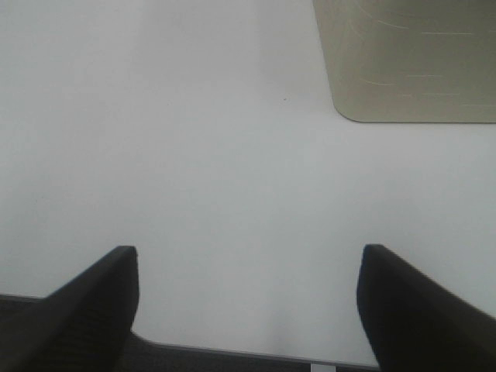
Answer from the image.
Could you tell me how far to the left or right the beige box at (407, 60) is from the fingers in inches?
5.8 in right
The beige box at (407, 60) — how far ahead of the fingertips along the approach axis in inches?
about 10.2 in
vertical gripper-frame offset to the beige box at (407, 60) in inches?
1.6 in up
